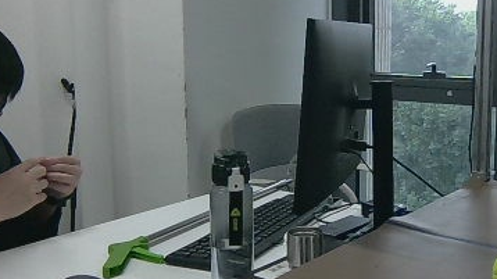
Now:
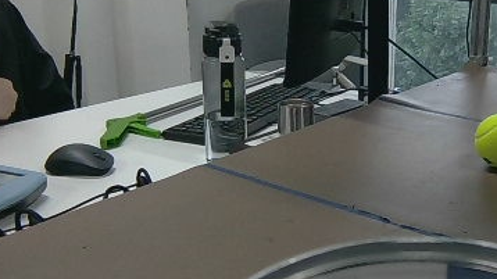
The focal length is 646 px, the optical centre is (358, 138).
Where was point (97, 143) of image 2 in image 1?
[100, 273]
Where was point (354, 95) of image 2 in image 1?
[358, 210]
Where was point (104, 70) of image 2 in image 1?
[101, 180]
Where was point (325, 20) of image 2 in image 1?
[331, 142]
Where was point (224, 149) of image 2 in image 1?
[231, 275]
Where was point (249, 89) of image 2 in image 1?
[251, 205]
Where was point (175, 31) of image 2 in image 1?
[174, 140]
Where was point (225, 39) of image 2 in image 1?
[234, 168]
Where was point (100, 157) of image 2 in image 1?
out of view
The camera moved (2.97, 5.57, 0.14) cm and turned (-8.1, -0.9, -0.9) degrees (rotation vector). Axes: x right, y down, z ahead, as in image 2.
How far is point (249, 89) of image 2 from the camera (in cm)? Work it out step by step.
Match in image 1: (251, 205)
Lens distortion: small
Corrected for the turn = (251, 205) rotated by (8.1, 0.9, 0.9) degrees = (262, 112)
Parallax in y = 112 - 89 = 23 px
Pixels from centre = 112 - 138 = -26 px
Depth = (focal length * move down - pixels from centre * move ahead) / parallax = (646 * 5.57 - (-26) * 0.14) / 23 = (3598.22 - (-3.64)) / 23 = 3601.86 / 23 = 156.6 cm
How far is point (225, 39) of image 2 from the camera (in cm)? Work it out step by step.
Match in image 1: (234, 168)
Lens distortion: small
Corrected for the turn = (234, 168) rotated by (8.1, 0.9, 0.9) degrees = (244, 75)
Parallax in y = 75 - 39 = 36 px
Pixels from centre = 75 - 138 = -63 px
Depth = (focal length * move down - pixels from centre * move ahead) / parallax = (646 * 5.57 - (-63) * 0.14) / 36 = (3598.22 - (-8.82)) / 36 = 3607.04 / 36 = 100.2 cm
